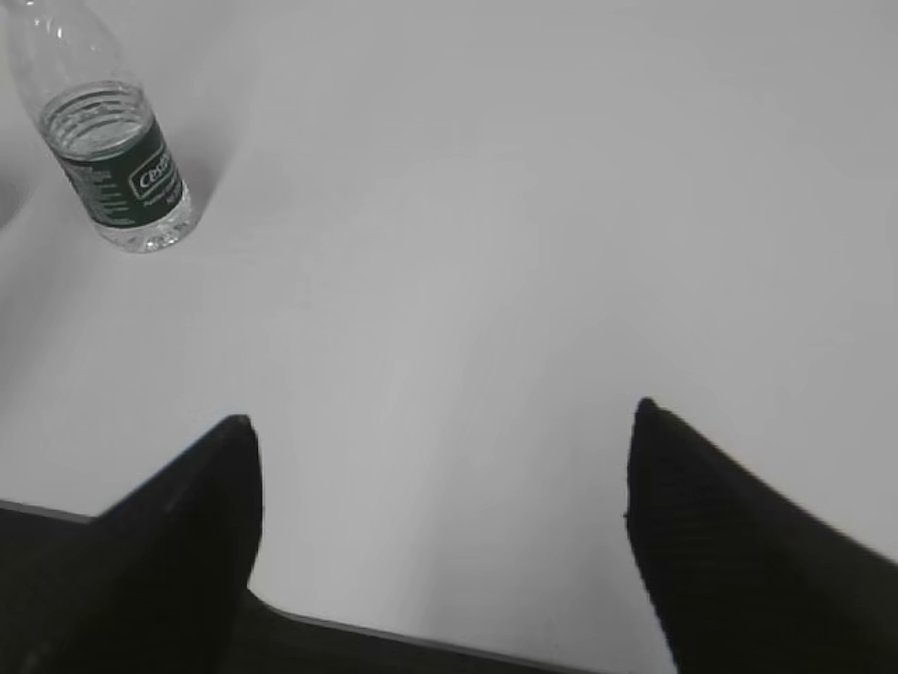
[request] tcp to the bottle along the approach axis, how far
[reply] Roughly 27 cm.
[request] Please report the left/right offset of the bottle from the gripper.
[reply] Left: 18 cm.
